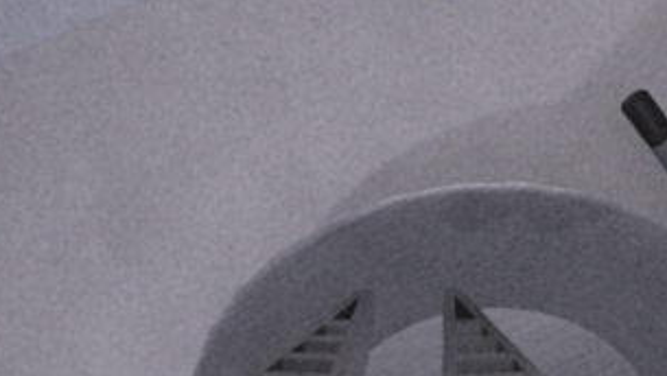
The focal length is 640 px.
Give the 3D distance separating the spot at pixel (350, 99) and the plate located at (565, 307). Use cm. Tell me briefly. -> About 8.6 cm, straight-line.
Quick one: depth of the spot at pixel (202, 143)? Use cm. Tell me briefly. -> 19.1 cm from the camera.
How far is the plate located at (565, 307) from where the picture was taken? Use cm. Tell me briefly. -> That's 17.2 cm.
Is the spot at pixel (613, 241) nearer the camera than the spot at pixel (322, 300), or is it the reverse? Tell me briefly. -> The spot at pixel (613, 241) is the nearer one.
